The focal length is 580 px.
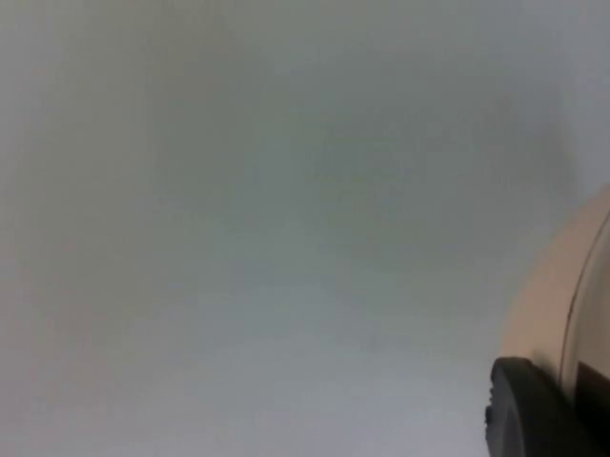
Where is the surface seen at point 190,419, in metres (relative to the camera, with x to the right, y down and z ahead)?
(-0.061, 0.093, 0.302)

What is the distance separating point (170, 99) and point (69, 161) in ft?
0.204

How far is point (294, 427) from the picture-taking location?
0.988 ft

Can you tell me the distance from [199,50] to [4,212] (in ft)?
0.436

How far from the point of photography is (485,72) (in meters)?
0.311

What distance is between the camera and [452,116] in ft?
1.018

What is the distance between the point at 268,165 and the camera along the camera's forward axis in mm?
309

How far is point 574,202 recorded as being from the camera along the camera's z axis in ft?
1.009

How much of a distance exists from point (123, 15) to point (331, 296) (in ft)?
0.609

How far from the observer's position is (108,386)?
0.303 metres

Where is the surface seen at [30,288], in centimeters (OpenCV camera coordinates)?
(-14.4, 2.5, 30.6)

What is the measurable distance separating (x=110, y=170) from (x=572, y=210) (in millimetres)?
243

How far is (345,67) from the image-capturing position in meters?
0.312

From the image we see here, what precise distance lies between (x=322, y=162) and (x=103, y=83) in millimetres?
123

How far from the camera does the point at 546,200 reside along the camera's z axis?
308 mm

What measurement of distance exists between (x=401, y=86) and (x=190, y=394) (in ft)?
0.642

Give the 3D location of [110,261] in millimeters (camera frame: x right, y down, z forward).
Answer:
(-104, 12, 306)

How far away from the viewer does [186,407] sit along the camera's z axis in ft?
0.991
